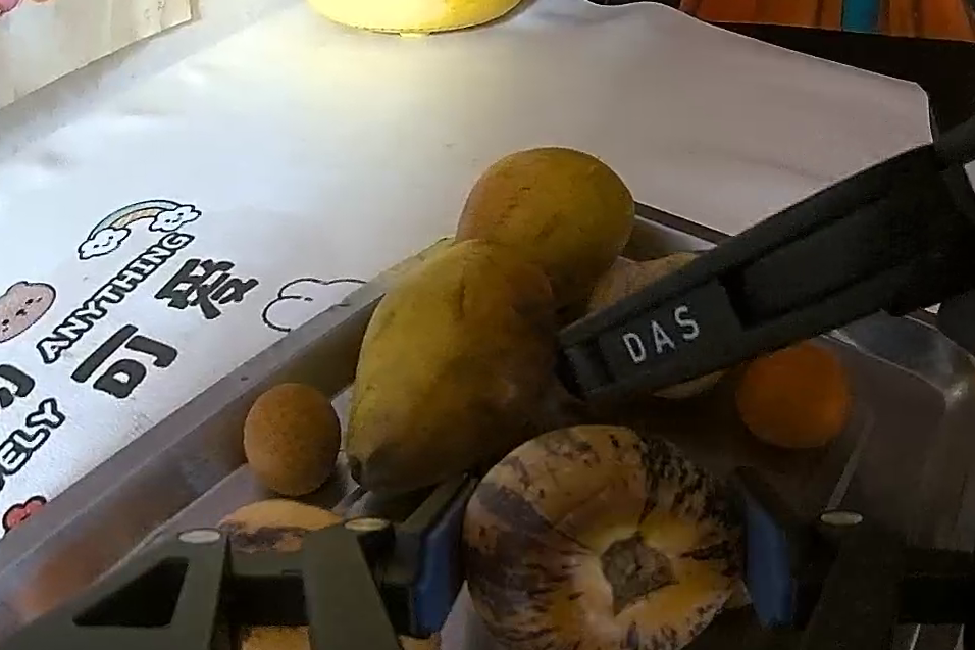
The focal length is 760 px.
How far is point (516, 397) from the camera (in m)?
0.19
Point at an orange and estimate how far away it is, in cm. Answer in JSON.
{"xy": [789, 394], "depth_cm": 21.2}
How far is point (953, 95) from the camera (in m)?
1.09
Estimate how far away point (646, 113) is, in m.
0.41
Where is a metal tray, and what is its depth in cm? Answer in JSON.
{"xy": [920, 454], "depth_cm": 21.9}
